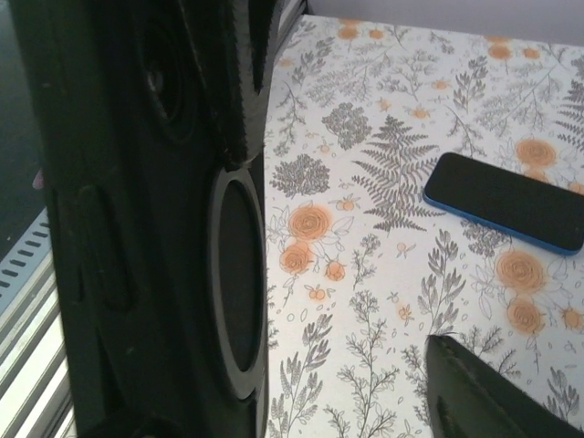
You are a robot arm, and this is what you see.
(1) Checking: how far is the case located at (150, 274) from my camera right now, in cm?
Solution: 5.7 cm
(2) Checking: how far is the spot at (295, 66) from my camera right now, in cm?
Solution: 51.9 cm
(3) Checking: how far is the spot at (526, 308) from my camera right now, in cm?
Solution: 31.1 cm
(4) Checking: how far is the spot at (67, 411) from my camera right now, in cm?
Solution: 31.7 cm
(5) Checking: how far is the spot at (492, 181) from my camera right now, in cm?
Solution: 37.5 cm
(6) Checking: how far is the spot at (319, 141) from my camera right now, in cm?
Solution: 44.1 cm
